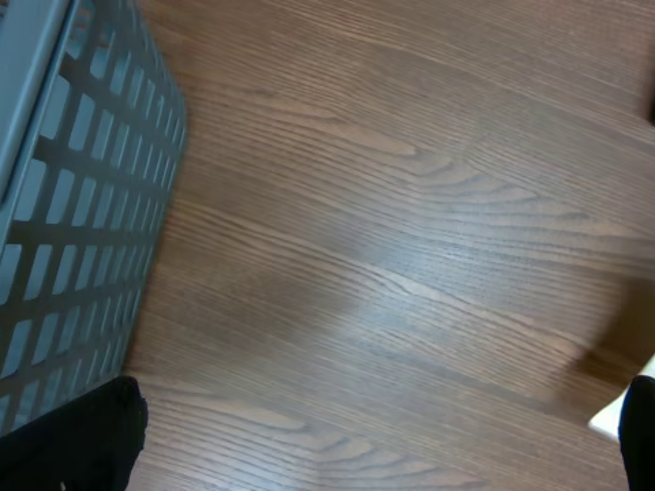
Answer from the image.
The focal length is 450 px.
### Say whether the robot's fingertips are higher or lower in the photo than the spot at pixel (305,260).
lower

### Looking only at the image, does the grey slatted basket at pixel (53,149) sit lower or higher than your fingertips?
higher

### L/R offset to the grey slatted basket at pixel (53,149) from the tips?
left 133 mm

